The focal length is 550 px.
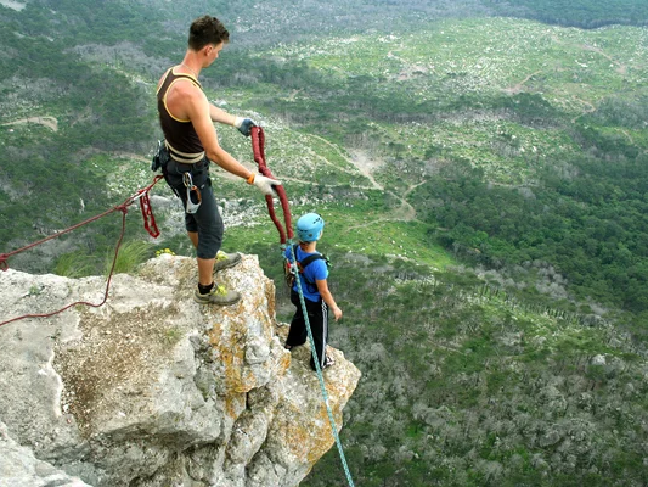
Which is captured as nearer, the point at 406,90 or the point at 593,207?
the point at 593,207

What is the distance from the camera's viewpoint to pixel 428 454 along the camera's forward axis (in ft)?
59.9

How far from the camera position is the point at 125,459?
511 centimetres

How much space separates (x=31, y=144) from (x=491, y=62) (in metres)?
53.3

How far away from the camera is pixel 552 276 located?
34933mm

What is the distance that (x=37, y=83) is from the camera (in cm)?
4715

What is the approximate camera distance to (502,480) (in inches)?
673

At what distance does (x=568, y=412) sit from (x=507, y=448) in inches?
126

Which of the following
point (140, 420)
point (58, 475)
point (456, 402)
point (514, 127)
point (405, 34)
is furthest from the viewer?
point (405, 34)

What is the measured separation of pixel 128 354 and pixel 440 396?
691 inches

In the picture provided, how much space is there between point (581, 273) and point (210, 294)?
34.5 meters

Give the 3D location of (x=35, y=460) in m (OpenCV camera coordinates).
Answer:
(-2.24, 1.69, 4.25)

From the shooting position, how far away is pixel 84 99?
47.3 m

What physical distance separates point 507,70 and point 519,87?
4730 millimetres

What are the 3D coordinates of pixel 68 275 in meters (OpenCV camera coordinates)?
(-3.38, 0.43, 7.23)

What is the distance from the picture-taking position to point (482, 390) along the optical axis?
836 inches

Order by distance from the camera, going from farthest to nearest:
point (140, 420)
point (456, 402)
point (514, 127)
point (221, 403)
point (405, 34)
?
1. point (405, 34)
2. point (514, 127)
3. point (456, 402)
4. point (221, 403)
5. point (140, 420)

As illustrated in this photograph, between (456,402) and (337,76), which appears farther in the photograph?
(337,76)

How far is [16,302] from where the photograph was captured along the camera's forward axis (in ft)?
18.9

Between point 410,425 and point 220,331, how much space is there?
15570mm

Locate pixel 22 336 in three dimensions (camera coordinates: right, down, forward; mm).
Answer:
(-2954, 911, 5342)

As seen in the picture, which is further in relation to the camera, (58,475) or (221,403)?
(221,403)

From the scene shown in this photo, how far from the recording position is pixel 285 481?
6575 millimetres
